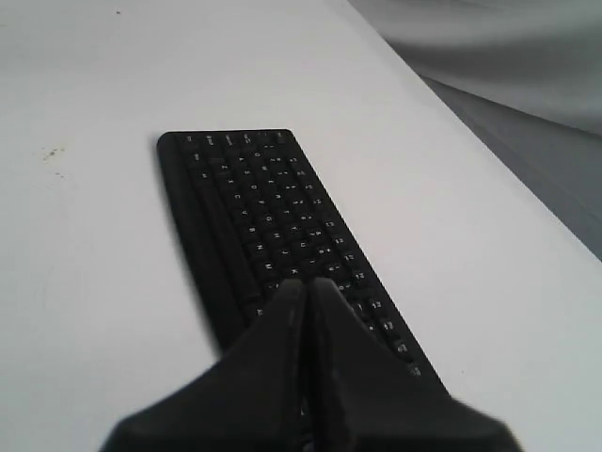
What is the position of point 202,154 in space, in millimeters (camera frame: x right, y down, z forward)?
(-91, -48, 432)

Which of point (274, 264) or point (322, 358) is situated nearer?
point (322, 358)

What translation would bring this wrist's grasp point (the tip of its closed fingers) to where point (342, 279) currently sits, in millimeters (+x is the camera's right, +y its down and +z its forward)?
(33, 25, 258)

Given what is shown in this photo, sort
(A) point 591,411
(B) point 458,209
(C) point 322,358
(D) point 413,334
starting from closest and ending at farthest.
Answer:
(C) point 322,358 < (D) point 413,334 < (A) point 591,411 < (B) point 458,209

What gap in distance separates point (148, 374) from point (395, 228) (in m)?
0.284

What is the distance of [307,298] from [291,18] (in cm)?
73.3

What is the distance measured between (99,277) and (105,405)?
0.297 ft

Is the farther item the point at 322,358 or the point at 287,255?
the point at 287,255

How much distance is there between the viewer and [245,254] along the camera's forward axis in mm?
365

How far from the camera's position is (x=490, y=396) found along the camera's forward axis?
37.4 centimetres

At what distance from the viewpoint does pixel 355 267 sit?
0.391m

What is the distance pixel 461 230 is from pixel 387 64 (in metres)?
0.354

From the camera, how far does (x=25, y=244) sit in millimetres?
328

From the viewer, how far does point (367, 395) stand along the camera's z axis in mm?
64

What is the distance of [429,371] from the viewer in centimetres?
34.6

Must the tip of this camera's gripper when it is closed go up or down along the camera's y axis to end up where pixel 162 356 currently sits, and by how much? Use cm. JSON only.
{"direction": "down", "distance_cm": 6.4}

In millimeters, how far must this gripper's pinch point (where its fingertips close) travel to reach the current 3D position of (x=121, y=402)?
209

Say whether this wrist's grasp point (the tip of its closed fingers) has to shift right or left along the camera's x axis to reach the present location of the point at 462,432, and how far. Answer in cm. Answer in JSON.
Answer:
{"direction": "right", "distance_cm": 1.6}

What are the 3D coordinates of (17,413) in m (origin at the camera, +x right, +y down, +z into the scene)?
(-0.155, 0.114, 0.256)

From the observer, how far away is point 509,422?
0.363m

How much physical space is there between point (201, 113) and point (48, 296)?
25.6 centimetres

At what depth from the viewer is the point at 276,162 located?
0.455 meters

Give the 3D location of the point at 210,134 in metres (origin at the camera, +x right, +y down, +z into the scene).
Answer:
(-0.089, -0.071, 0.456)

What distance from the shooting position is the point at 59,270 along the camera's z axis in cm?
32.2

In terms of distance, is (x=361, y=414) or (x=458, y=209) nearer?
(x=361, y=414)

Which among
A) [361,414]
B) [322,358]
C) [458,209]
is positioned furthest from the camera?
[458,209]

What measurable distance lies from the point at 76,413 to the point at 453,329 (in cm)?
30.1
